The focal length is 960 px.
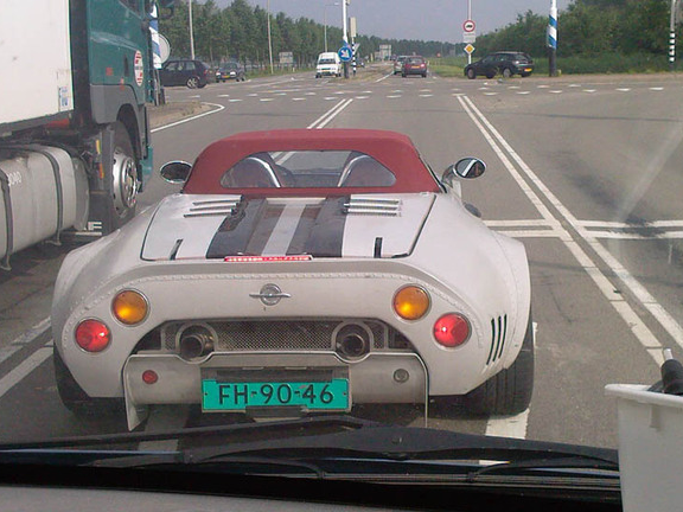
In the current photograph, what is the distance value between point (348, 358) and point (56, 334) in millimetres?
1275

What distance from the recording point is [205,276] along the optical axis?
12.2 ft

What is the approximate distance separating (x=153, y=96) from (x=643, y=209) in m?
6.20

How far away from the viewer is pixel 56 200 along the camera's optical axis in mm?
8408

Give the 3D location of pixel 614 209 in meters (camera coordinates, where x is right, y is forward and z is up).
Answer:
(3.31, 11.62, 0.57)

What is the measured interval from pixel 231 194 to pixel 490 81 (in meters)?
46.9

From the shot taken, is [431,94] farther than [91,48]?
Yes

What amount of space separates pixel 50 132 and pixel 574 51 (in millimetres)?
62835

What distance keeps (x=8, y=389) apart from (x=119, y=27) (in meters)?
5.72

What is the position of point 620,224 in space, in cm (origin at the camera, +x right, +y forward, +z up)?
(306, 1050, 34)

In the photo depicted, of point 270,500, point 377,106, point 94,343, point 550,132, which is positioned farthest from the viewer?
point 377,106

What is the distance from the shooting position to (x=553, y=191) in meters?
13.2

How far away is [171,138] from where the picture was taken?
73.5 ft

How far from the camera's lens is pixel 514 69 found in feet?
169

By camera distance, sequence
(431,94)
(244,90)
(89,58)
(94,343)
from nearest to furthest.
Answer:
(94,343) → (89,58) → (431,94) → (244,90)

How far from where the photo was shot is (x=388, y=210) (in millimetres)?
4576

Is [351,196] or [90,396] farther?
[351,196]

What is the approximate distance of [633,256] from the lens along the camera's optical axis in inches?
344

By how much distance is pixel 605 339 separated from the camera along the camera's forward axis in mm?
6046

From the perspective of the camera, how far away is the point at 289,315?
3690 millimetres

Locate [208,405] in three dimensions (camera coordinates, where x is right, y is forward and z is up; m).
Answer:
(-0.53, 3.80, -0.59)

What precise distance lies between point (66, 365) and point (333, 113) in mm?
24860

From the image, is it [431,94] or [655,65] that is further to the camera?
[655,65]
